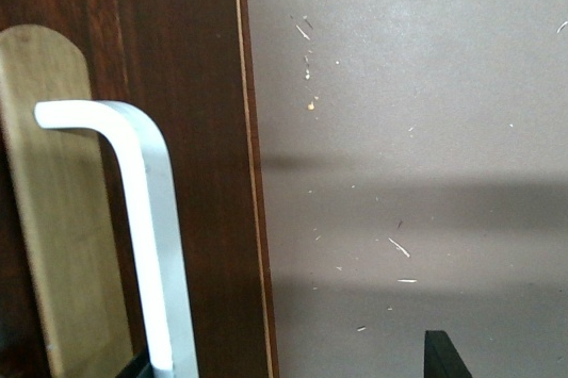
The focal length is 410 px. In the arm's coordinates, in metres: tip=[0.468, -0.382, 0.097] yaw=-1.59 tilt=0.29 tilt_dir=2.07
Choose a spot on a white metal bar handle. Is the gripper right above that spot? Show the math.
White metal bar handle: pixel (132, 134)
Going straight down, the gripper lands at: (355, 245)
Gap right in the picture ≈ -0.031 m
Gap up in the picture ≈ 0.087 m
Picture right, in the arm's axes = (cos(yaw), sin(yaw)) = (cos(-1.59), sin(-1.59)) = (-0.019, -1.000)
Picture up, in the arm's axes = (-sin(yaw), cos(yaw)) = (1.000, -0.019)
Move = gap right × picture right + gap up × picture up = -0.031 × (-0.019, -1.000) + 0.087 × (1.000, -0.019) = (0.088, 0.029) m
New position = tip + move = (0.468, -0.382) + (0.088, 0.029) = (0.556, -0.353) m
Length of the move = √(0.088² + 0.029²) = 0.093 m
Lined up (within 0.02 m)? 0.093 ≥ 0.02, so no
